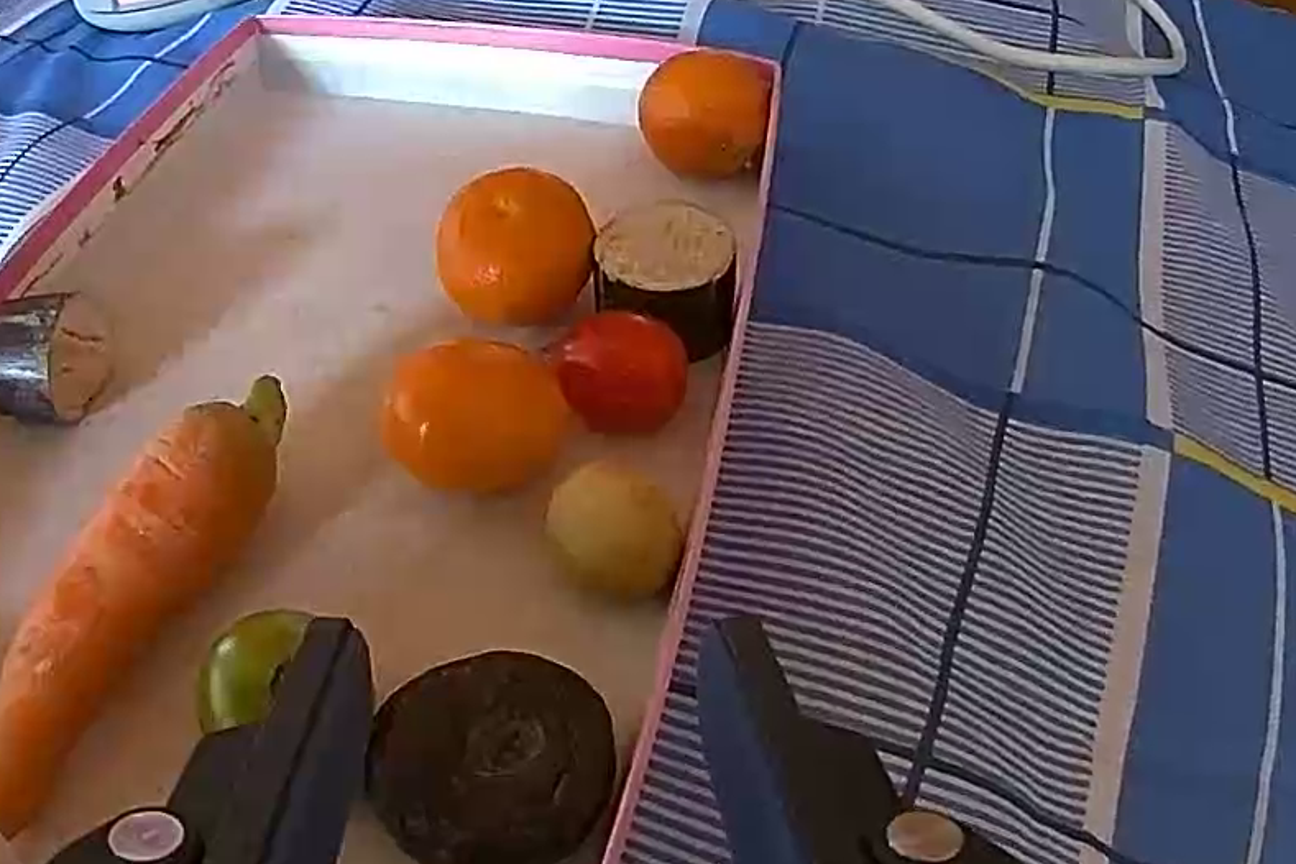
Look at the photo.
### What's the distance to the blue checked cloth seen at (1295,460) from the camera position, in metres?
0.212m

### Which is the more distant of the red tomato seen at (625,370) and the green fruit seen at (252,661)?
the red tomato

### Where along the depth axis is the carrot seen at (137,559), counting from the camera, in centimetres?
18.6cm

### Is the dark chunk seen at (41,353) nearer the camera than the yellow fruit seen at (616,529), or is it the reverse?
the yellow fruit

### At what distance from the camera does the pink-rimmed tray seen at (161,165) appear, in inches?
11.9in

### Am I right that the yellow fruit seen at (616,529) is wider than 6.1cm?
no

